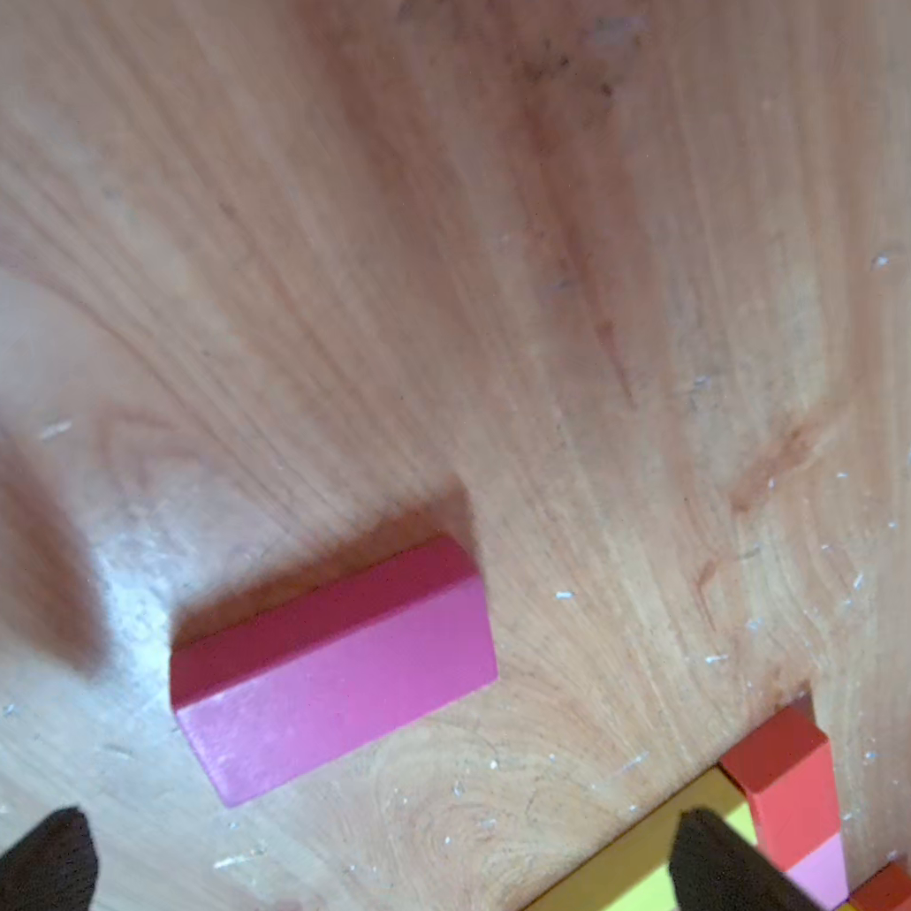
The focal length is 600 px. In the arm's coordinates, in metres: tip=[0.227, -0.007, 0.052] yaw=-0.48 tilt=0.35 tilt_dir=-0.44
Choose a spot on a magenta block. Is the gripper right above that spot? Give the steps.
Magenta block: at (290, 689)
Going straight down, the gripper lands at: (336, 726)
Gap right in the picture: about -0.008 m
Gap up in the picture: about 0.011 m
Picture right, in the arm's axes = (cos(yaw), sin(yaw)) = (cos(-0.48), sin(-0.48)) = (0.887, -0.462)
Picture up, in the arm's axes = (-sin(yaw), cos(yaw)) = (0.462, 0.887)
Move = gap right * picture right + gap up * picture up = -0.008 * (0.887, -0.462) + 0.011 * (0.462, 0.887) = (-0.002, 0.013) m
New position = tip + move = (0.227, -0.007) + (-0.002, 0.013) = (0.225, 0.006) m
Distance to move = sqrt((-0.002)^2 + 0.013^2) = 0.013 m
Lined up (within 0.02 m)? 0.013 < 0.02, so yes
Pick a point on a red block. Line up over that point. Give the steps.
Red block: at (778, 763)
Going straight down, the gripper lands at: (336, 726)
Gap right in the picture: about 0.144 m
Gap up in the picture: about -0.066 m
Picture right, in the arm's axes = (cos(yaw), sin(yaw)) = (cos(-0.48), sin(-0.48)) = (0.887, -0.462)
Picture up, in the arm's axes = (-sin(yaw), cos(yaw)) = (0.462, 0.887)
Move = gap right * picture right + gap up * picture up = 0.144 * (0.887, -0.462) + (-0.066) * (0.462, 0.887) = (0.097, -0.125) m
New position = tip + move = (0.227, -0.007) + (0.097, -0.125) = (0.324, -0.132) m
Distance to move = sqrt(0.097^2 + (-0.125)^2) = 0.158 m
Lined up before the move (within 0.02 m)? 0.158 >= 0.02, so no
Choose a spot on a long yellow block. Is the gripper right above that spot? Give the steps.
Long yellow block: at (595, 910)
Going straight down, the gripper lands at: (336, 726)
Gap right in the picture: about 0.082 m
Gap up in the picture: about -0.103 m
Picture right, in the arm's axes = (cos(yaw), sin(yaw)) = (cos(-0.48), sin(-0.48)) = (0.887, -0.462)
Picture up, in the arm's axes = (-sin(yaw), cos(yaw)) = (0.462, 0.887)
Move = gap right * picture right + gap up * picture up = 0.082 * (0.887, -0.462) + (-0.103) * (0.462, 0.887) = (0.025, -0.129) m
New position = tip + move = (0.227, -0.007) + (0.025, -0.129) = (0.252, -0.136) m
Distance to move = sqrt(0.025^2 + (-0.129)^2) = 0.131 m
Lined up (within 0.02 m)? 0.131 >= 0.02, so no
